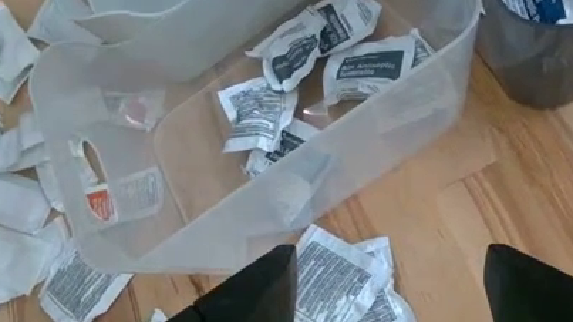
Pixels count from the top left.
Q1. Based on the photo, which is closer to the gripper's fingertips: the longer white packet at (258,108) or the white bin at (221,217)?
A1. The white bin

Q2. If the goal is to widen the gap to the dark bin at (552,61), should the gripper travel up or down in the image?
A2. Down

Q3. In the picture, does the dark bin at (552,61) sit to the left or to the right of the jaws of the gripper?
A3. Right

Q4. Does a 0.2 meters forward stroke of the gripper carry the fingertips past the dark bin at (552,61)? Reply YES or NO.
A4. YES

